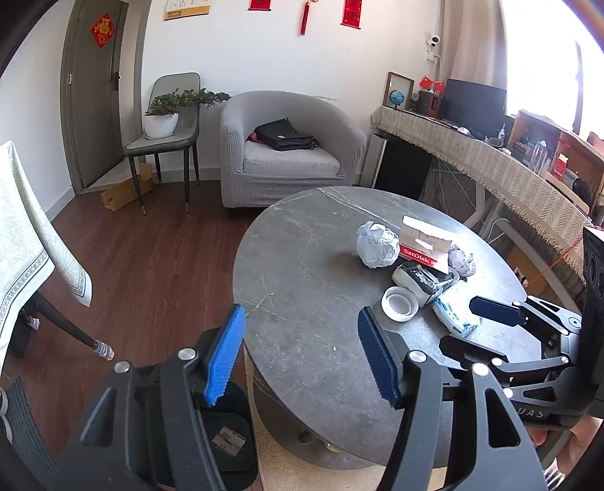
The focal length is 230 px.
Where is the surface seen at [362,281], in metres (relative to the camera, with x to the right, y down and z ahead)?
(0.070, 0.035, 0.252)

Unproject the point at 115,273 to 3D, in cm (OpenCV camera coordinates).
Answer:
(-84.2, 10.6, 81.1)

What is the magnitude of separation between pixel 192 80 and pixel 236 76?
29.1 cm

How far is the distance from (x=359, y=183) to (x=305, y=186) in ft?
2.772

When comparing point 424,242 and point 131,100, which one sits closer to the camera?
point 424,242

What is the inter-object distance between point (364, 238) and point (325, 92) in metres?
1.543

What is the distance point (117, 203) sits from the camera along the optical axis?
1187 mm

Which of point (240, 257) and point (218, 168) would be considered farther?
point (218, 168)

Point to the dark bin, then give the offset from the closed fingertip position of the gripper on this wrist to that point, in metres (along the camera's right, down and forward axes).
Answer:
[230,434], offset (-0.186, 0.456, 0.323)

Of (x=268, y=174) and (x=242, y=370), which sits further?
(x=268, y=174)

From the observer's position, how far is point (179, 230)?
3.622 ft

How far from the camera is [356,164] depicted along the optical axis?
3.609 ft

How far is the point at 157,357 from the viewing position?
0.593m

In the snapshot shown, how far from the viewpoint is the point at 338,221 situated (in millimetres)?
344

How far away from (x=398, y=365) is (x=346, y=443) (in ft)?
0.349

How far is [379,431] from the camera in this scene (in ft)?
0.417

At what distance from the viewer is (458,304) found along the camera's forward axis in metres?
0.216

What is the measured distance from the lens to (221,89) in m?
1.198
